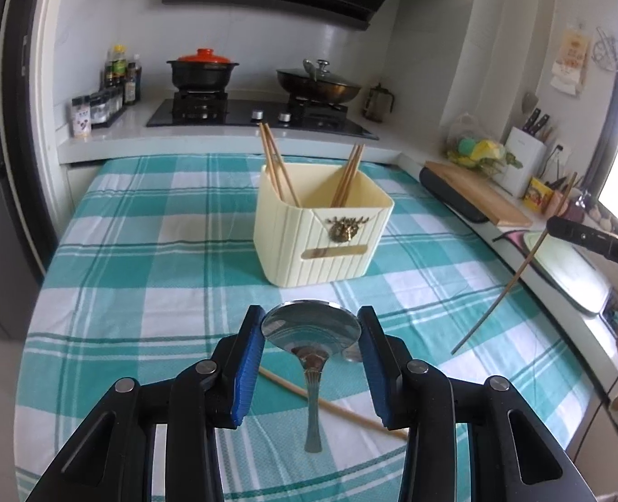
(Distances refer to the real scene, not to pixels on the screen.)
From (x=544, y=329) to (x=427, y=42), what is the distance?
1143 millimetres

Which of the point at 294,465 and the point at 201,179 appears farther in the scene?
the point at 201,179

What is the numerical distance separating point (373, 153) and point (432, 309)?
57.8 cm

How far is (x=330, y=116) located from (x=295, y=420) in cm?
95.5

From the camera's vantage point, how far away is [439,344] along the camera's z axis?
1.132 ft

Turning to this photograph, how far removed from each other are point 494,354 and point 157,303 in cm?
47.9

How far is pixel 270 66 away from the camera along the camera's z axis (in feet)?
3.38

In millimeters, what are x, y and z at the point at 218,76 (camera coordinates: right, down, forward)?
(-290, -555, 741)

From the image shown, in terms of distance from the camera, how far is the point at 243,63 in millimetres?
984

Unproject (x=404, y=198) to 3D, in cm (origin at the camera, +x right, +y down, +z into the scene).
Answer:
(24.5, -13.3, 68.7)

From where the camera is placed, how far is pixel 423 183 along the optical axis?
75.9cm

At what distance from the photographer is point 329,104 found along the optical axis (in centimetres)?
92.1

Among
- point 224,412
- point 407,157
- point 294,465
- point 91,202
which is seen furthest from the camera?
point 407,157

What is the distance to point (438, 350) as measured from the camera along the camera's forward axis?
0.34 metres

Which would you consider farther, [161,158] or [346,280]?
[161,158]

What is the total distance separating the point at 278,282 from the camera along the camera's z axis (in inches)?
14.55

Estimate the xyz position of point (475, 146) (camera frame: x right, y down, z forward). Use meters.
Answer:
(0.601, -0.372, 0.831)

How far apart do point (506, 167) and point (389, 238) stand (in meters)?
0.74

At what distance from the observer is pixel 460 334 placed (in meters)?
0.37

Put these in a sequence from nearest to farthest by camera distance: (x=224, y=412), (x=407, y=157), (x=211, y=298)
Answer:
(x=224, y=412) → (x=211, y=298) → (x=407, y=157)

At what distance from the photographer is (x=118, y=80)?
715 millimetres

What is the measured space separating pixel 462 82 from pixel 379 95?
1.382 feet
